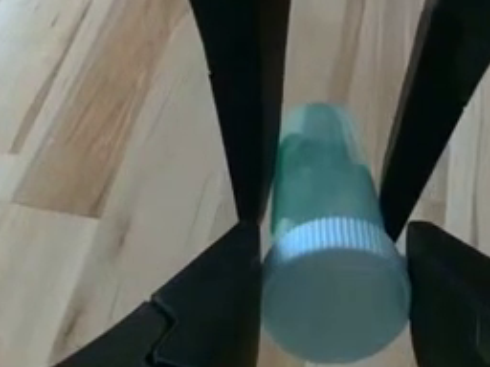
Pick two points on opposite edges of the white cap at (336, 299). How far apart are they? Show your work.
Real size ~ 2.5 cm
Edge pixels: (336, 218), (336, 362)
Size in the image = 362 - 218 = 144 px
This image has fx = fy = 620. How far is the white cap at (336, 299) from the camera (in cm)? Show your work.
Depth = focal length * real size / size in the image = 620 * 2.5 / 144 = 10.8 cm
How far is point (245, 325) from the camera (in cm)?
8.2
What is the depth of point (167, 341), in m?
0.065
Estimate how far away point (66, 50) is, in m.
0.293
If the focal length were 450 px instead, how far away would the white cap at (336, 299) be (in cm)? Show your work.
Depth = focal length * real size / size in the image = 450 * 2.5 / 144 = 7.8 cm
